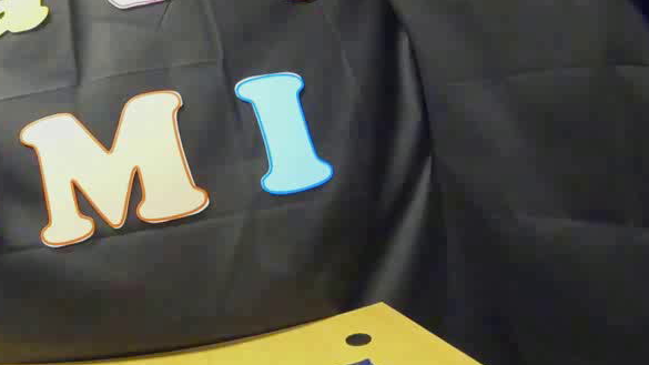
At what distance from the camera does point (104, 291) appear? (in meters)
roughly 0.600 m
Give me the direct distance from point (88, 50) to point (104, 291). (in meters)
roughly 0.628 m
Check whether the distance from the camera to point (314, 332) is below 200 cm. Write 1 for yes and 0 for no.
1
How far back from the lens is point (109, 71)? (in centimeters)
roughly 66.2 cm
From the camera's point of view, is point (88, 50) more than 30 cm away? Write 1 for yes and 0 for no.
1
